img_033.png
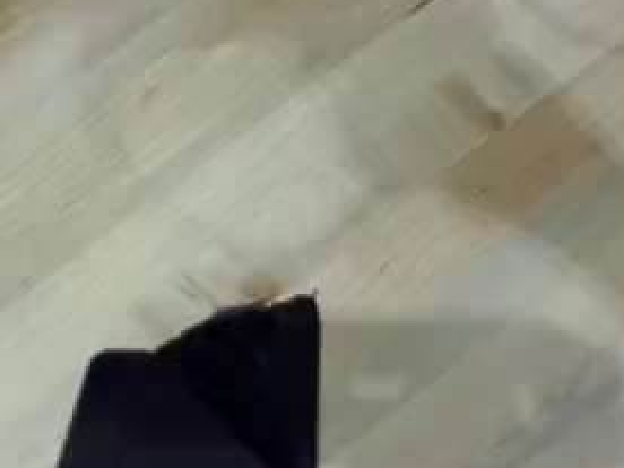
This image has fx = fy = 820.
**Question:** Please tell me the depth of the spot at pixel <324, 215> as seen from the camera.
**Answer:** 48.2 centimeters

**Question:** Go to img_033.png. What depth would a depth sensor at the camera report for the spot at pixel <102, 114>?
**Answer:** 50.2 centimeters

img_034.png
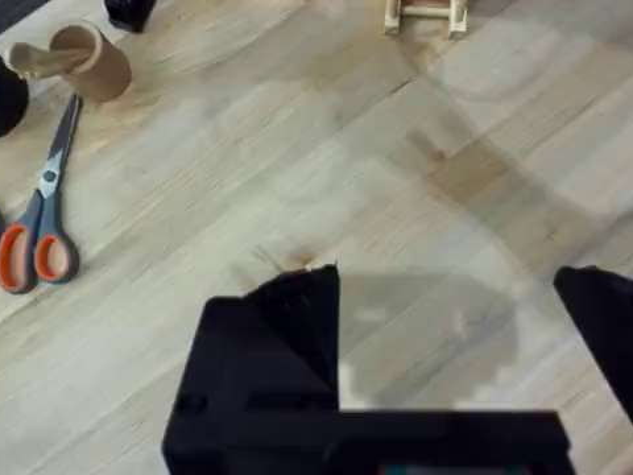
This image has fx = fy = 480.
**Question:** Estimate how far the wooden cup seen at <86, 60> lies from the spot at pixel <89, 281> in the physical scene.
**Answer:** 21.5 centimeters

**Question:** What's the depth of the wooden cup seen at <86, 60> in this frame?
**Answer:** 47.3 centimeters

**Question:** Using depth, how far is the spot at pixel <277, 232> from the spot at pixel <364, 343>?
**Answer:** 13.8 centimeters

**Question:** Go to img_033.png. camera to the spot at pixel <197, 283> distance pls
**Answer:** 47.8 centimeters

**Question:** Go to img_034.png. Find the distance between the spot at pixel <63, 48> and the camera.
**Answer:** 48.2 centimeters

